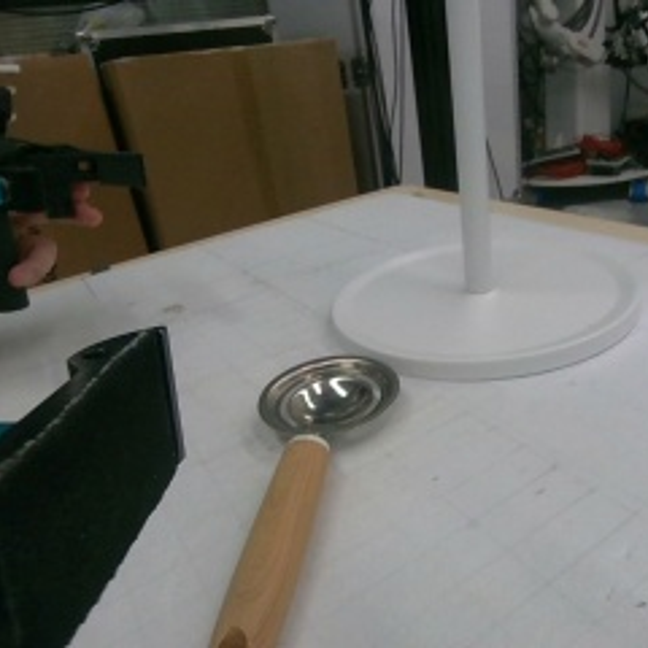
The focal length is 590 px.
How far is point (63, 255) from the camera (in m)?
1.818
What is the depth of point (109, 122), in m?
1.808
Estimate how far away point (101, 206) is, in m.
1.844
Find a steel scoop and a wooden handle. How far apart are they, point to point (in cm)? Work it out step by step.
Steel scoop: at (333, 392), depth: about 31.0 cm
Wooden handle: at (252, 614), depth: about 18.3 cm
Difference across the image: about 5.6 cm
Depth difference = 31.0 - 18.3 = 12.7 cm
Distance = sqrt(difference across the image^2 + depth difference^2) = sqrt(5.6^2 + 12.7^2) = 13.9 cm
